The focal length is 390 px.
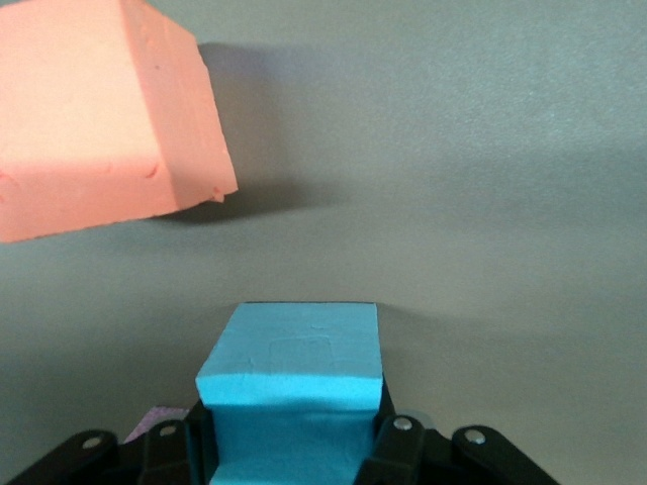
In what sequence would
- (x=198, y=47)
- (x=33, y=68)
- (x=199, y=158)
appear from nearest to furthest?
1. (x=33, y=68)
2. (x=199, y=158)
3. (x=198, y=47)

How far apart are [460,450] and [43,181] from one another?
0.137 meters

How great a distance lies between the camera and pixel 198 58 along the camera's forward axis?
149 millimetres

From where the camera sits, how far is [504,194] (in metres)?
0.157

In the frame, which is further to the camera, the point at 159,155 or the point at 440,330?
the point at 440,330

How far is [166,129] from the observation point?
112 millimetres

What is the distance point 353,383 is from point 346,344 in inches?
0.81

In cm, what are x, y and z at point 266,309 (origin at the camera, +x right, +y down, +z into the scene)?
(-2.5, 2.8, 16.7)

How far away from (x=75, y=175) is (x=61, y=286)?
101 millimetres

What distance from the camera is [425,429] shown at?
11.2 centimetres

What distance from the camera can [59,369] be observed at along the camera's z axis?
19.5 centimetres

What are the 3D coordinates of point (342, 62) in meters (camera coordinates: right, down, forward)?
(0.006, -0.071, 0.151)

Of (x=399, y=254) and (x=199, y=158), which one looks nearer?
(x=199, y=158)

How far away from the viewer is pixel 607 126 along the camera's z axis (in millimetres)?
147

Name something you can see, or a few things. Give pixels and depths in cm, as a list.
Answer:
- loose orange block (96,126): 10.6 cm
- blue block (293,390): 11.9 cm

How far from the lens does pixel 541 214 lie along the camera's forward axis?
157 millimetres

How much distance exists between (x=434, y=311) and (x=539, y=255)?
1.93 inches

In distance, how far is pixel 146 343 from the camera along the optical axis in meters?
0.187
